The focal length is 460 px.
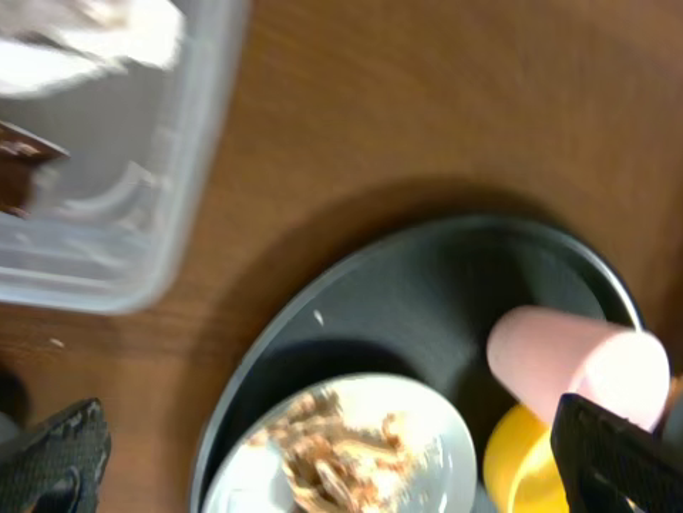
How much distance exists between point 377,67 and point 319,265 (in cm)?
12.3

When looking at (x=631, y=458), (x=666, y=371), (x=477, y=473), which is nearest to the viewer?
(x=631, y=458)

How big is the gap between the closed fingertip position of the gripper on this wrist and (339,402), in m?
0.200

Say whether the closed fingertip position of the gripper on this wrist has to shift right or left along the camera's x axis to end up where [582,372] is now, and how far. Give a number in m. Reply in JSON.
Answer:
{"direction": "right", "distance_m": 0.132}

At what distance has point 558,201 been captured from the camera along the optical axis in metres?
0.336

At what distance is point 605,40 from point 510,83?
0.285ft

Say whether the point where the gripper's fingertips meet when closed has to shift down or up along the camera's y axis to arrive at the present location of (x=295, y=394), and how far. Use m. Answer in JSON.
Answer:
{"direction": "down", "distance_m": 0.047}

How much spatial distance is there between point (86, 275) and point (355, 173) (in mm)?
160

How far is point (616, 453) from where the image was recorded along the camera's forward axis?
7.5cm

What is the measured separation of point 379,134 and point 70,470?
0.792ft

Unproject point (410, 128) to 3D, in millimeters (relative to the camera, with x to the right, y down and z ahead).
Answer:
(43, -79, 289)

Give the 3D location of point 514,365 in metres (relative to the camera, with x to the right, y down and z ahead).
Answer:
(0.112, 0.071, 0.301)

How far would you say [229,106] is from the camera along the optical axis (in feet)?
0.824

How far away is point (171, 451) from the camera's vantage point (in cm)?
27.2

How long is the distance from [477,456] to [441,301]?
0.426 ft

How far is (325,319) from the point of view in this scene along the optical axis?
28.6 cm

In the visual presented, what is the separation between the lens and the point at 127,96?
0.231m

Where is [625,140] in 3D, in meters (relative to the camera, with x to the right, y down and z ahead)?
(0.214, -0.087, 0.348)

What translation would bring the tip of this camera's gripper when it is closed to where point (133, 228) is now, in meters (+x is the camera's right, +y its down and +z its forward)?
(-0.108, -0.049, 0.147)

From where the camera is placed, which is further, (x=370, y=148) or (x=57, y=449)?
(x=370, y=148)

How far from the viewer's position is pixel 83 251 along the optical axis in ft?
0.778

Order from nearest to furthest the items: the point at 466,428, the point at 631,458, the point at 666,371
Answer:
the point at 631,458, the point at 666,371, the point at 466,428

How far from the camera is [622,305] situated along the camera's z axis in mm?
356

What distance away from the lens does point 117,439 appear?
0.261m

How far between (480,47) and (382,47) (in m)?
0.069

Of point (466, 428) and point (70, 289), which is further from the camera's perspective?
point (466, 428)
